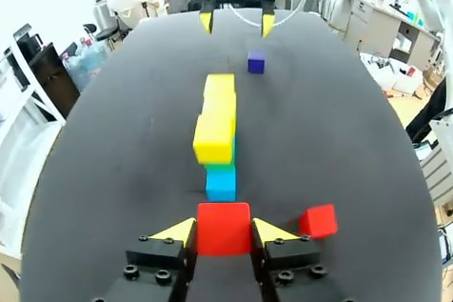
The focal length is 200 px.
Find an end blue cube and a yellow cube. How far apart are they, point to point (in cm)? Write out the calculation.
End blue cube: at (221, 178), depth ≈ 20.8 cm
Yellow cube: at (212, 140), depth ≈ 16.4 cm
Offset in the image plane ≈ 3.9 cm
Depth offset = 20.8 - 16.4 = 4.4 cm
Distance = √(offset in the image plane² + depth offset²) = √(3.9² + 4.4²) = 5.9 cm
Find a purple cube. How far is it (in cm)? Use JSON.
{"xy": [255, 57], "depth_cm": 33.9}
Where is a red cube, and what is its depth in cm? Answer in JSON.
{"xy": [224, 222], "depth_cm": 10.6}
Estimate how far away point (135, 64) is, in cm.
42.3
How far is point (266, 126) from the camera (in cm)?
28.5
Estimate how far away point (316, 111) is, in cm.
29.7
